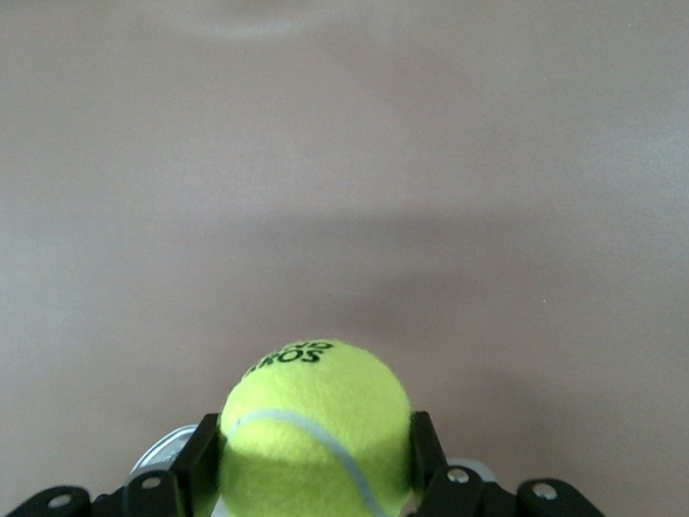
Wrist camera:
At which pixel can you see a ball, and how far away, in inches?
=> (x=317, y=441), 4.7 inches
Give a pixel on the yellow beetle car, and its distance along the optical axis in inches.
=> I'd need a view that shows the yellow beetle car, and this one doesn't.
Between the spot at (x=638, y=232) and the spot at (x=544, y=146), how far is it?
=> 3.9 inches.
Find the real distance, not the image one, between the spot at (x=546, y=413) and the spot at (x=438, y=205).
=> 8.4 inches.
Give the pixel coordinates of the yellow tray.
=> I can't answer that: there isn't a yellow tray in the photo.
